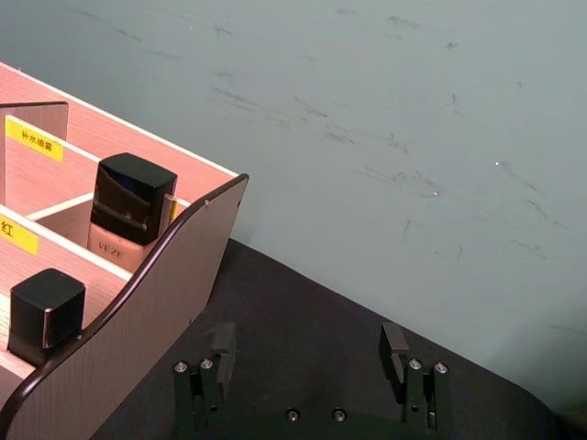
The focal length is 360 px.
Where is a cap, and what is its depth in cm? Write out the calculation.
Position in the image: (133, 185)
Edges: (116, 234), (145, 160)
Span in the image = sqrt((145 - 116)^2 + (234 - 160)^2) = 79 px
Real span ≈ 4.6 cm
Distance from the camera = focal length * real span / span in the image = 360 * 4.6 / 79 = 21.0 cm
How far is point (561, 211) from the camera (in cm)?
34.7
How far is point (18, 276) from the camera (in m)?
0.210
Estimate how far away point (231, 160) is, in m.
0.434
